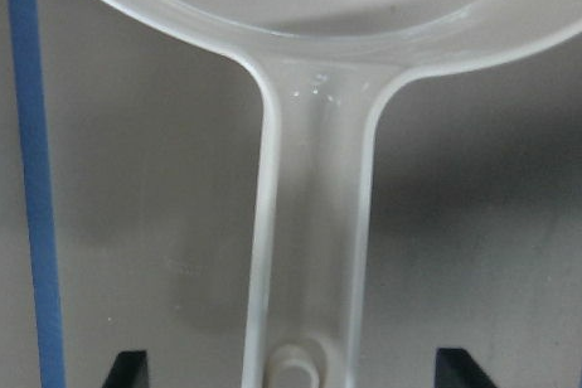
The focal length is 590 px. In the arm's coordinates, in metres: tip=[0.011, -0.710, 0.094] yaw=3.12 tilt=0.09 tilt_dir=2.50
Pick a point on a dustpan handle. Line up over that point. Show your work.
Dustpan handle: at (309, 302)
Spot straight below the gripper: (276, 305)
Gap right in the image ~ 0.011 m
Gap up in the image ~ 0.000 m
Image right, in the arm's axes = (cos(yaw), sin(yaw)) = (cos(3.12), sin(3.12)) = (-1.000, 0.022)
Image up, in the arm's axes = (-sin(yaw), cos(yaw)) = (-0.022, -1.000)
Move = gap right * image right + gap up * image up = 0.011 * (-1.000, 0.022) + 0.000 * (-0.022, -1.000) = (-0.011, 0.000) m
New position = tip + move = (0.011, -0.710) + (-0.011, 0.000) = (0.000, -0.710) m
Distance to move = sqrt((-0.011)**2 + 0.000**2) = 0.011 m
Lined up already (within 0.02 m)? 0.011 < 0.02, so yes
